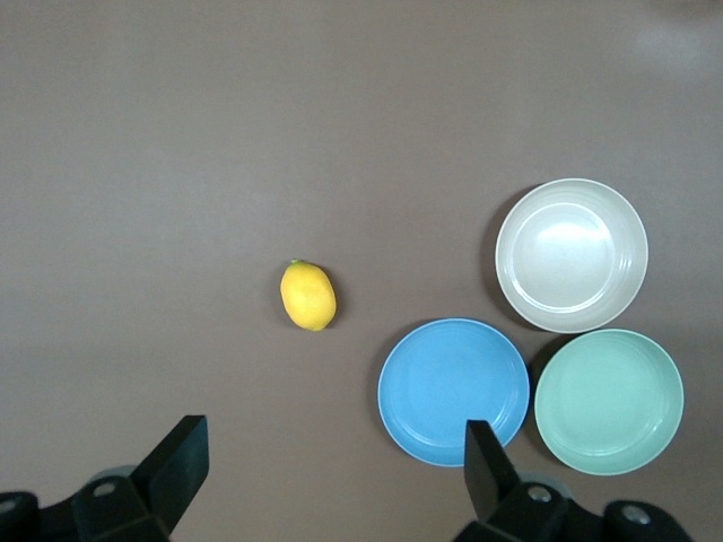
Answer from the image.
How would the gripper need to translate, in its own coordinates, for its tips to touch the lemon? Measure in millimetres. 58 mm to the left, 11 mm up and 358 mm forward.
